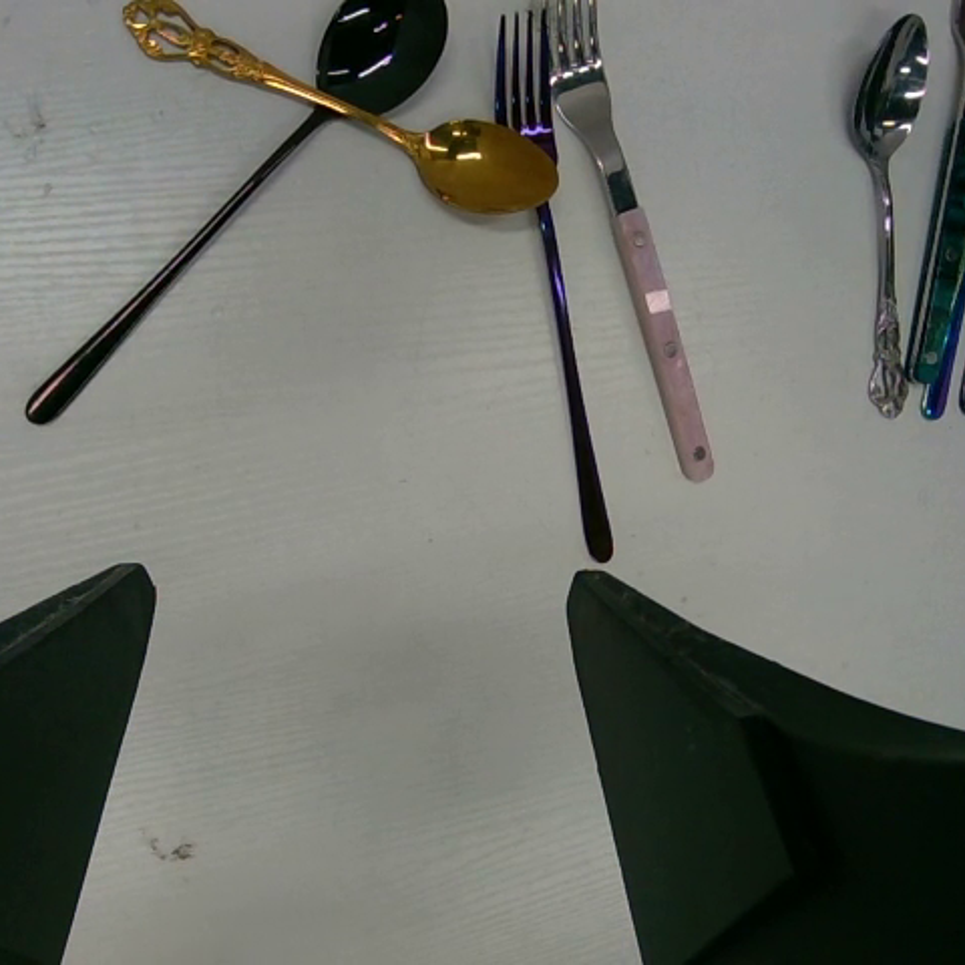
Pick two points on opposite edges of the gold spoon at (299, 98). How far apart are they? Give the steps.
Real size: about 15.8 cm
Edges: (134, 35), (551, 194)
Apparent size = sqrt((551 - 134)^2 + (194 - 35)^2) = 446 px
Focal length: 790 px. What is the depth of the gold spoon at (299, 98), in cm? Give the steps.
Distance from the camera = focal length * real size / apparent size = 790 * 15.8 / 446 = 28.0 cm
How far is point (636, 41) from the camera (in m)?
0.310
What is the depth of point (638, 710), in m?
0.111
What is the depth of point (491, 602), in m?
0.321
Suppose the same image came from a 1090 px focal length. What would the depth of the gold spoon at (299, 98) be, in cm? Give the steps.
Distance from the camera = focal length * real size / apparent size = 1090 * 15.8 / 446 = 38.6 cm
